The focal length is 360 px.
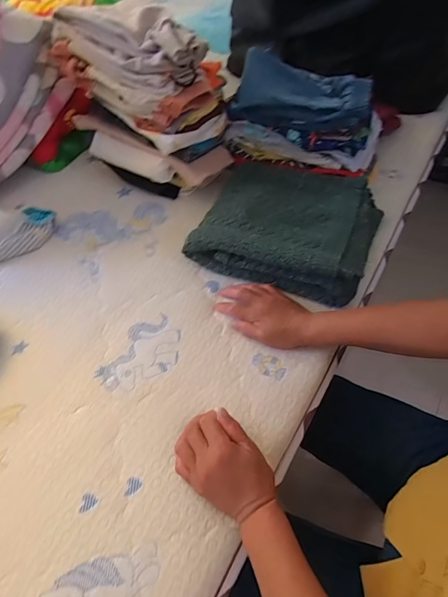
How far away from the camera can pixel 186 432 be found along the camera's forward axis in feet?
1.42

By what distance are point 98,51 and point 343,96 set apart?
1.465 ft

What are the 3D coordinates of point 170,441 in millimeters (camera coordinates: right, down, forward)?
(-69, 185, 465)

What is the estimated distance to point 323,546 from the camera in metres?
0.48

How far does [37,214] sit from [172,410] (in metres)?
0.48

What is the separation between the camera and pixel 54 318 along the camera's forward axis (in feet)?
1.95

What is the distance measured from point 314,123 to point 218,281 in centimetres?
34.6

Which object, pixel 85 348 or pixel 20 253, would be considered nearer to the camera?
pixel 85 348

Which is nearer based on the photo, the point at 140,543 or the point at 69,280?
the point at 140,543

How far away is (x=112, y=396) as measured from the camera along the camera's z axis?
0.51 m

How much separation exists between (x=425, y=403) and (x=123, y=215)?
88.6cm

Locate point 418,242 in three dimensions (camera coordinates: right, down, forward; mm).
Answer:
(866, -247, 1602)

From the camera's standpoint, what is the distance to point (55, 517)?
422mm

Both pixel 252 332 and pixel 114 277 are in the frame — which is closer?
pixel 252 332

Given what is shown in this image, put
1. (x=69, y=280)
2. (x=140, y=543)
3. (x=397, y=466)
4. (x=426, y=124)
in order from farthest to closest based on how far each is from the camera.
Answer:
(x=426, y=124)
(x=69, y=280)
(x=397, y=466)
(x=140, y=543)

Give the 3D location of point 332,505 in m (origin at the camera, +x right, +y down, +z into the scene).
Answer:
(0.256, 0.488, 0.849)

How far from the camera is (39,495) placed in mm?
436

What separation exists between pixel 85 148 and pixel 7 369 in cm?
56.2

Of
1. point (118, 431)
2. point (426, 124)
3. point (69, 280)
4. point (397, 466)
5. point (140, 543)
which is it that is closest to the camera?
point (140, 543)

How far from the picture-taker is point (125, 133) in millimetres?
724

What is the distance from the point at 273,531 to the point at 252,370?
201 millimetres

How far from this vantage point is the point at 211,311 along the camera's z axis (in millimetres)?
588

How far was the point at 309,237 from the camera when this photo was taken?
607mm
